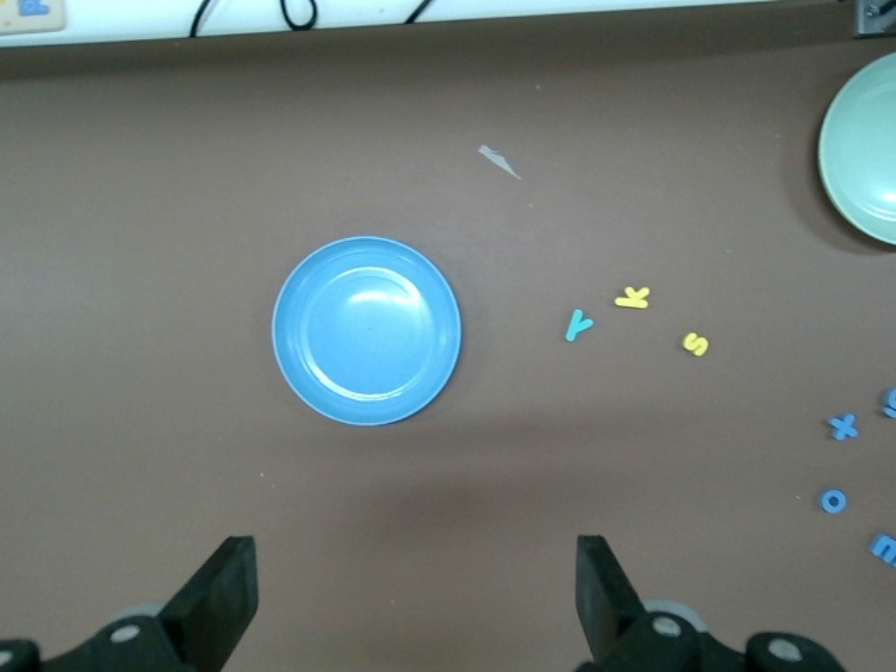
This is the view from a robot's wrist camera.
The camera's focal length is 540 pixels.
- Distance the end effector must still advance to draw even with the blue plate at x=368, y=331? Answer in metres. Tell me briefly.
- Still 0.425 metres.
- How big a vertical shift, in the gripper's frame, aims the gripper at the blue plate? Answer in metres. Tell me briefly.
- 0.037 metres up.
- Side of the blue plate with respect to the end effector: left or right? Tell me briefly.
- Looks like left.
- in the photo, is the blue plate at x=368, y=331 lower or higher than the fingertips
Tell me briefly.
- The blue plate at x=368, y=331 is higher in the photo.
